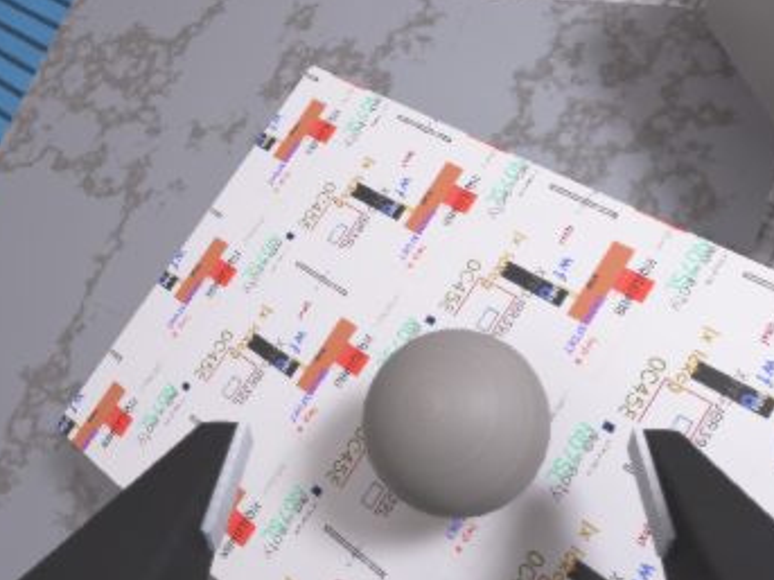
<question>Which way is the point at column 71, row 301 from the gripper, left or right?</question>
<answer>Left, no doubt.</answer>
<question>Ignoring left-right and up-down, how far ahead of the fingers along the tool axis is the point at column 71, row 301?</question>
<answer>Estimated 11.8 centimetres.</answer>
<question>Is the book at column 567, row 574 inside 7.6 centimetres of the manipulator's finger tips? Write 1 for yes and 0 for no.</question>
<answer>1</answer>
